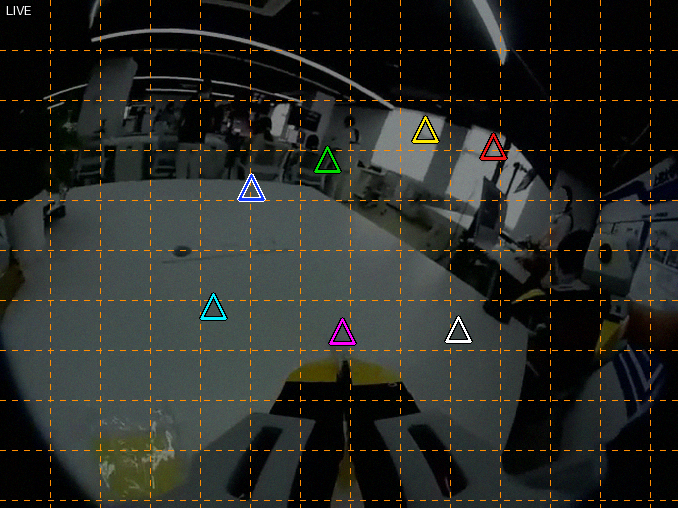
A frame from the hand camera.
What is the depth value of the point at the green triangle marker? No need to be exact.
about 3.1 meters
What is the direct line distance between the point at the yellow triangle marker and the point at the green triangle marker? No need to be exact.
about 3.0 meters
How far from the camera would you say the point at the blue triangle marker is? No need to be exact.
about 0.8 meters
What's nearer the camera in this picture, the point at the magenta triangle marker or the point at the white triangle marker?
the point at the magenta triangle marker
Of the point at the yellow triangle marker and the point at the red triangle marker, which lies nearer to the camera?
the point at the red triangle marker
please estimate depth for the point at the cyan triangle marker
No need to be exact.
about 0.3 meters
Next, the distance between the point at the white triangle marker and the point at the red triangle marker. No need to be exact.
about 4.9 meters
